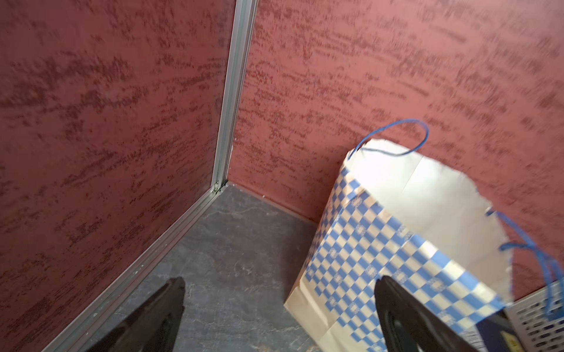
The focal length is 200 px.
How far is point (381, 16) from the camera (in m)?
0.348
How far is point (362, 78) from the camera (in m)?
0.400
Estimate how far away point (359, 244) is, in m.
0.248
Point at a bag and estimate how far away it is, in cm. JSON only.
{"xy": [431, 225], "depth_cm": 42.4}
